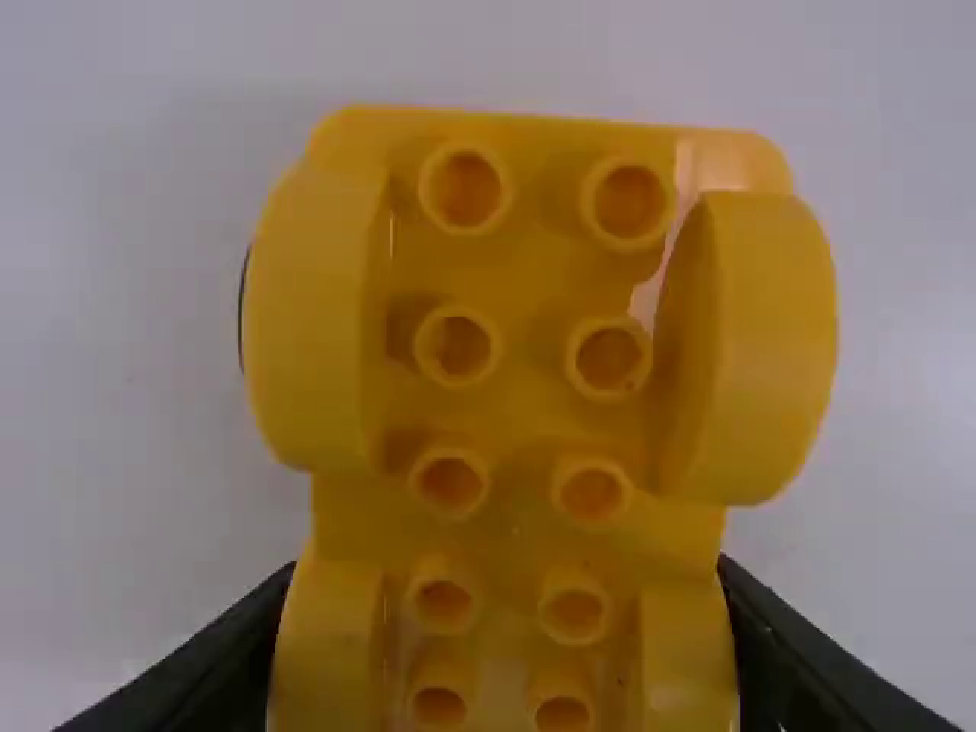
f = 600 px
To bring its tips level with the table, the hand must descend 2 centimetres.
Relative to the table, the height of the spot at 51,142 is 0 centimetres.
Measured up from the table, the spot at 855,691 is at 6 centimetres.
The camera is 10 centimetres above the table.
